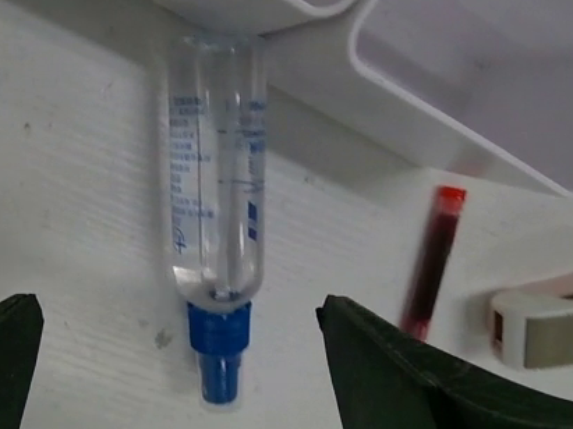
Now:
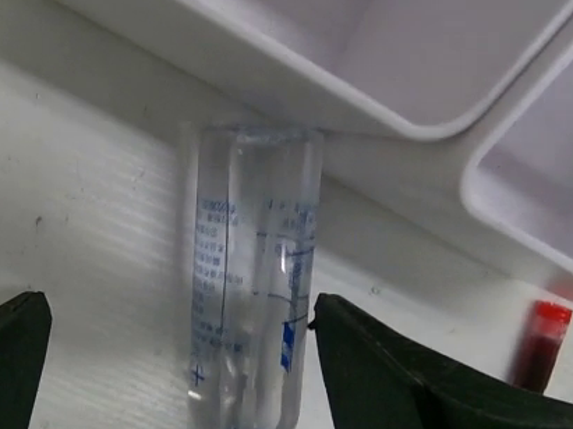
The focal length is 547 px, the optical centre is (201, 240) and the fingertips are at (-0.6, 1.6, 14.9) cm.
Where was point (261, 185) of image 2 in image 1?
[219, 89]
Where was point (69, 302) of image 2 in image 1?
[56, 198]
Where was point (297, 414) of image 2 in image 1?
[262, 274]
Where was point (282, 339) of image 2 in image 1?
[247, 215]
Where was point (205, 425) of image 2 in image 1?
[189, 288]
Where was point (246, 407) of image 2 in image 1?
[220, 271]
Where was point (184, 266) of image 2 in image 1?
[158, 164]
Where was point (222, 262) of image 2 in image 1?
[194, 146]
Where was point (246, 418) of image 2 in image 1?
[221, 280]
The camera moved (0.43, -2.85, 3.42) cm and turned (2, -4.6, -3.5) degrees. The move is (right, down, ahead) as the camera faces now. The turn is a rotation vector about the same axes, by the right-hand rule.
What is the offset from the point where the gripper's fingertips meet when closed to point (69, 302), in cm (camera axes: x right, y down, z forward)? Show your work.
In image 1: (56, 198)
Lens distortion: small
With the camera's turn undone = (56, 198) rotated by (-2, 4.6, 3.5) degrees = (105, 210)
Shift in y = 210 - 302 = -92 px
Pixels from centre = 210 - 240 = -30 px
Depth = (focal length * move down - pixels from centre * move ahead) / shift = (547 * (-2.85) - (-30) * 3.42) / (-92) = (-1558.95 - (-102.6)) / (-92) = -1456.35 / (-92) = 15.8 cm
Right of the camera = (x - centre x) * depth / focal length = (69 - 201) * 15.8 / 547 = -3.8 cm
Down from the camera = (y - centre y) * depth / focal length = (302 - 240) * 15.8 / 547 = 1.8 cm
Offset = (right, down, depth) - fingertips = (-3.8, 1.8, 15.8) - (-0.6, 1.6, 14.9) = (-3.2, 0.2, 0.9) cm
Between the fingers? maybe
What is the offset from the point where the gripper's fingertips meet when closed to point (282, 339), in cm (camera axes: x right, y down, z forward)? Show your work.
In image 1: (247, 215)
Lens distortion: small
With the camera's turn undone = (247, 215) rotated by (-2, 4.6, 3.5) degrees = (292, 238)
Shift in y = 238 - 339 = -101 px
Pixels from centre = 238 - 240 = -2 px
Depth = (focal length * move down - pixels from centre * move ahead) / shift = (547 * (-2.85) - (-2) * 3.42) / (-101) = (-1558.95 - (-6.84)) / (-101) = -1552.11 / (-101) = 15.4 cm
Right of the camera = (x - centre x) * depth / focal length = (282 - 201) * 15.4 / 547 = 2.3 cm
Down from the camera = (y - centre y) * depth / focal length = (339 - 240) * 15.4 / 547 = 2.8 cm
Offset = (right, down, depth) - fingertips = (2.3, 2.8, 15.4) - (-0.6, 1.6, 14.9) = (2.9, 1.2, 0.5) cm
Between the fingers? maybe
